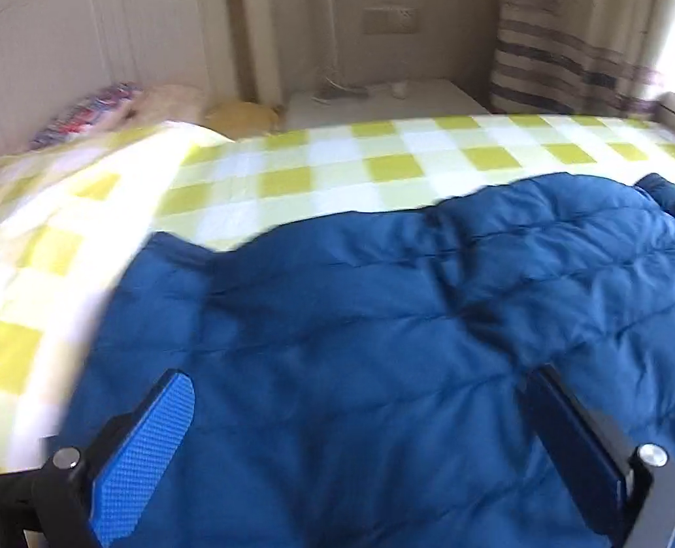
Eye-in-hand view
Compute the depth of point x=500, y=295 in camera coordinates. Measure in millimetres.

195 mm

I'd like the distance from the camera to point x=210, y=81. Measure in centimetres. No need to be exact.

106 cm

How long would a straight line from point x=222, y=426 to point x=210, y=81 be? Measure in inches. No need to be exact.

45 in

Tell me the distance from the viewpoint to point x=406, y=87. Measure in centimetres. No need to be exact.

103 cm

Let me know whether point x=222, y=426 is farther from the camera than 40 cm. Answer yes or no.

no

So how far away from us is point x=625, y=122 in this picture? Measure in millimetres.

504 mm

